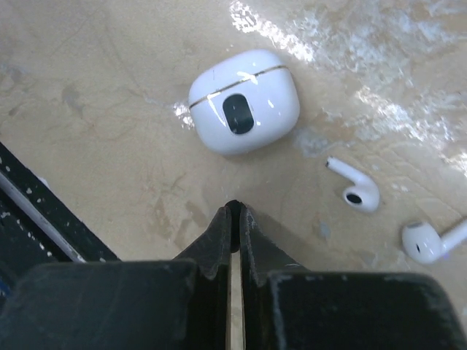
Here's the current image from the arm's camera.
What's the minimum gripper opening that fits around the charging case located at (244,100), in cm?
5.1 centimeters
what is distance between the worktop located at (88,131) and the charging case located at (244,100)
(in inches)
4.8 inches
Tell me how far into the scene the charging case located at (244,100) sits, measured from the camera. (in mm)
131 millimeters
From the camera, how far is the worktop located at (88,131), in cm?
19.4 centimeters
